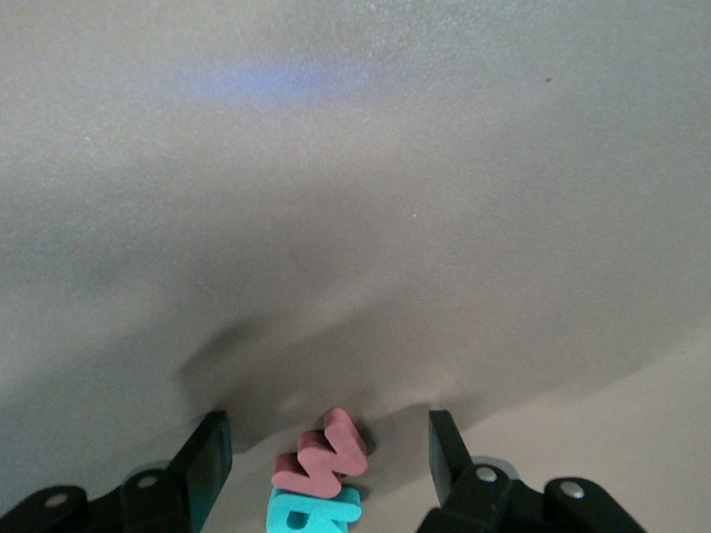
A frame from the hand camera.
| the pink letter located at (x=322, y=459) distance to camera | 15.1 cm. |
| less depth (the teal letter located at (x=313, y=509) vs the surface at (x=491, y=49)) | The surface at (x=491, y=49). |
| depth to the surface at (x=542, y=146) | 12.7 cm. |
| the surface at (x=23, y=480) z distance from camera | 15.2 cm. |
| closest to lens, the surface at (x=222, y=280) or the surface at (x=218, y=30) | The surface at (x=218, y=30). |
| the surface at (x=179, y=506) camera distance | 9.4 cm. |
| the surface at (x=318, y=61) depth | 11.3 cm. |
